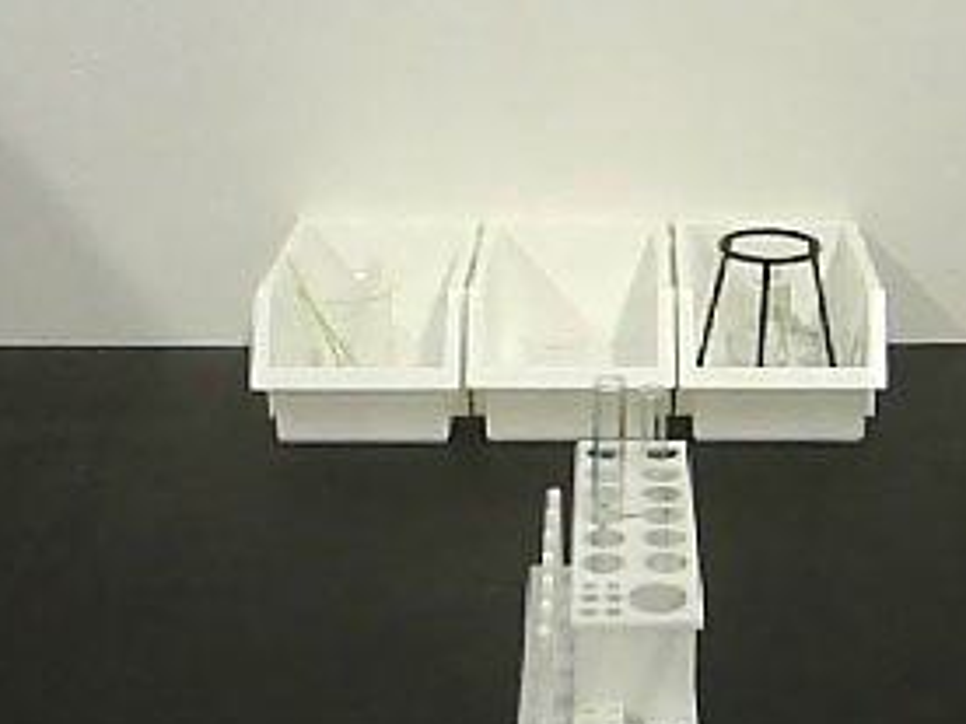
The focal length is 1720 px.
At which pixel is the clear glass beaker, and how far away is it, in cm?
(348, 271), 145.1 cm
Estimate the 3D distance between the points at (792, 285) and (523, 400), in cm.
28.3
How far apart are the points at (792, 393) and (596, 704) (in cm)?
41.1
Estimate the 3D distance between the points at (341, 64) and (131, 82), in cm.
17.7
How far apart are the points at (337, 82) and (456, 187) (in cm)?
12.8
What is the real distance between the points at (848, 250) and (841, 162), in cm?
7.2
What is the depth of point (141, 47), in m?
1.406
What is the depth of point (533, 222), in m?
1.449
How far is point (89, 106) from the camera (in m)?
1.424
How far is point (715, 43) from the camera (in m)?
1.392
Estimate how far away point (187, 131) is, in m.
1.427
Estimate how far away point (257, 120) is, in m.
1.413
